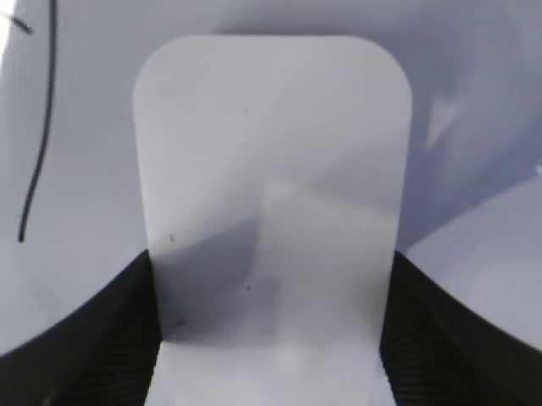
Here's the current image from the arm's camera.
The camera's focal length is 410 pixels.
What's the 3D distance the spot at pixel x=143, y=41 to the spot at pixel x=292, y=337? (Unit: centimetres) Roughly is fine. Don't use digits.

ten centimetres

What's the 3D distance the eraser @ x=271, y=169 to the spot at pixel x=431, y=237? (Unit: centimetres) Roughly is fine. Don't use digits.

eight centimetres

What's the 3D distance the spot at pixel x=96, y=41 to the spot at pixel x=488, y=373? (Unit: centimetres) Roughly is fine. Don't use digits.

thirteen centimetres

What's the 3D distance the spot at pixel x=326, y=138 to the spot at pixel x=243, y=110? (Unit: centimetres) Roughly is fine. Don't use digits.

two centimetres

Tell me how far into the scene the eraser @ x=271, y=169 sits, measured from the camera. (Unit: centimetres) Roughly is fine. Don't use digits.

ten centimetres

